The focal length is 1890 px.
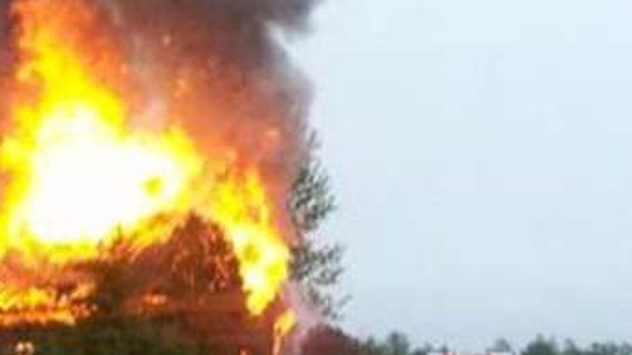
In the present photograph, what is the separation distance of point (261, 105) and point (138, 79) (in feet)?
9.36

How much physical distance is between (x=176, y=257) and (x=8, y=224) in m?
4.71

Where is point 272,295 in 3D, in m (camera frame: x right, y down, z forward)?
(-1.08, 2.91, 46.43)

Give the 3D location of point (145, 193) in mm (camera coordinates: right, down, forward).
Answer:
(-3482, 317, 38550)

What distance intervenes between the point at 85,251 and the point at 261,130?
624 cm

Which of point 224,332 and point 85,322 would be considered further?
point 224,332

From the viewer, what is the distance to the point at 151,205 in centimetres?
3898

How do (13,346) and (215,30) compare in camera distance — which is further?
(215,30)

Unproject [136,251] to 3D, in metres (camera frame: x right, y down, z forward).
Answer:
(-3.49, 1.44, 36.67)

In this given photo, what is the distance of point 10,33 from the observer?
36251 millimetres

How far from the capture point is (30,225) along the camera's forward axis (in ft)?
122

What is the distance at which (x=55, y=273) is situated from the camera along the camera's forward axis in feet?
112

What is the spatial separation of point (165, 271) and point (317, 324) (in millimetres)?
20331

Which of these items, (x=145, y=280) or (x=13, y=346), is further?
(x=145, y=280)

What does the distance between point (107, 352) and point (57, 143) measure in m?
6.74

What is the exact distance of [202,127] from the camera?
39.1m

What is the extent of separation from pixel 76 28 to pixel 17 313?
8.92 meters

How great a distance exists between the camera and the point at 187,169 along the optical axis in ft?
130

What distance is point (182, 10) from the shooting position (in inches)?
1385

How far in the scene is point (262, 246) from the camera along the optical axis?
45021mm

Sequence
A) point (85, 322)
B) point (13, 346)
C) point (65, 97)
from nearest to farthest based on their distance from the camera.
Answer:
point (13, 346) → point (85, 322) → point (65, 97)

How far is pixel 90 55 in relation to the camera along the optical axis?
1481 inches

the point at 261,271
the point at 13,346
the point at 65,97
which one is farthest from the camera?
the point at 261,271
